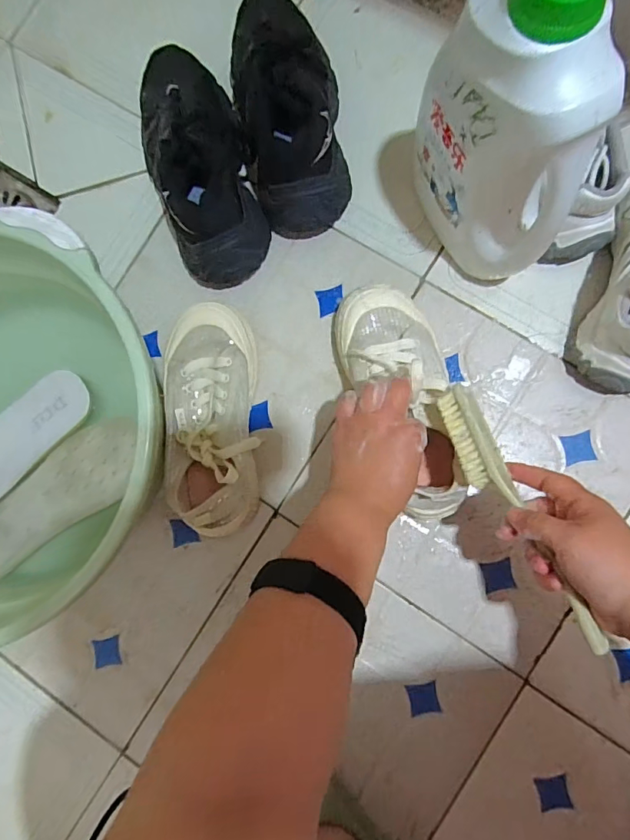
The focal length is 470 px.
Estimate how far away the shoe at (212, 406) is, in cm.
49.1
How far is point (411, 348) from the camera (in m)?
0.410
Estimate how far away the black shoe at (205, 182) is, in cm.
50.1
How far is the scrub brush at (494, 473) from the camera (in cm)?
37.1
